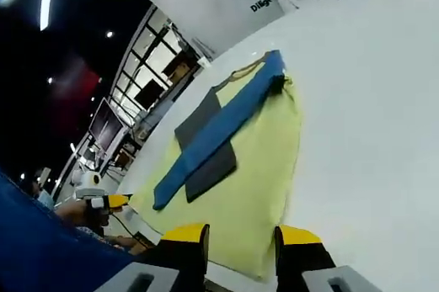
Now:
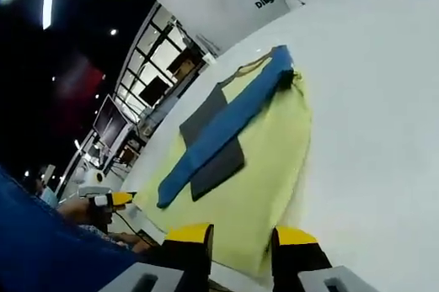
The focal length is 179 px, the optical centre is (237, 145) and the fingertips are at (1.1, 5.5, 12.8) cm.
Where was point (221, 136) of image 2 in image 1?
[214, 140]
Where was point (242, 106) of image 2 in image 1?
[235, 110]
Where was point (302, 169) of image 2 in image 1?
[293, 172]
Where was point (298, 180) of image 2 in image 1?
[291, 182]
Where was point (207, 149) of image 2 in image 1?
[202, 152]
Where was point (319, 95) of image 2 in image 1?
[311, 98]
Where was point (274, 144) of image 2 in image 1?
[265, 147]
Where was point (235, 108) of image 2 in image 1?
[228, 113]
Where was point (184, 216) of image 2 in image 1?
[180, 218]
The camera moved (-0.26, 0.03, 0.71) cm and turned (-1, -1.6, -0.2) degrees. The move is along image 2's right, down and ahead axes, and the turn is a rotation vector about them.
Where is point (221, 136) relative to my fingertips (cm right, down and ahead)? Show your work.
Match in image 1: (214, 140)
Lens distortion: small
With the camera's turn undone = (214, 140) rotated by (1, 1.6, 0.2) degrees = (219, 137)
Shift in x = 219 − 221 = -2 px, too small to triangulate
Estimated depth ≈ 27.4 cm
Right of the camera ≈ -2.6 cm
Down from the camera ≈ -1.3 cm
Offset = (right, down, depth) − fingertips = (-2.6, -1.3, 27.4) − (1.1, 5.5, 12.8) = (-3.7, -6.8, 14.6) cm
If I closed now, would that point be between the fingertips? no
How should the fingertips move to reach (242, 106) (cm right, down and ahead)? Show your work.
Match in image 1: (235, 110)
Lens distortion: small
With the camera's turn undone = (235, 110) rotated by (1, 1.6, 0.2) degrees = (240, 107)
Shift in x = 240 − 242 = -2 px, too small to triangulate
Estimated depth ≈ 28.9 cm
Right of the camera = (x − centre x) × depth / focal length = (242 − 237) × 28.9 / 179 = 0.8 cm
Down from the camera = (y − centre y) × depth / focal length = (106 − 145) × 28.9 / 179 = -6.3 cm
Offset = (right, down, depth) − fingertips = (0.8, -6.3, 28.9) − (1.1, 5.5, 12.8) = (-0.3, -11.8, 16.1) cm
If I closed now, would that point be between the fingertips? no
